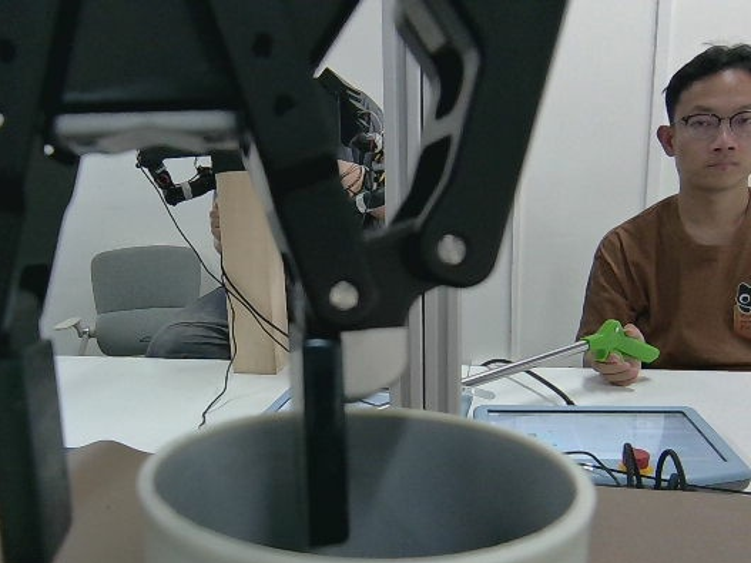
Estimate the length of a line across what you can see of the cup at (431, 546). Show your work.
Physical span: about 7.5 cm
Opposite edges: (146, 546), (586, 546)
Span in pixels = 586 - 146 = 440 px
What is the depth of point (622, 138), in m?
2.201
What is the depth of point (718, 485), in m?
0.733
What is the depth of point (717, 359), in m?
1.314
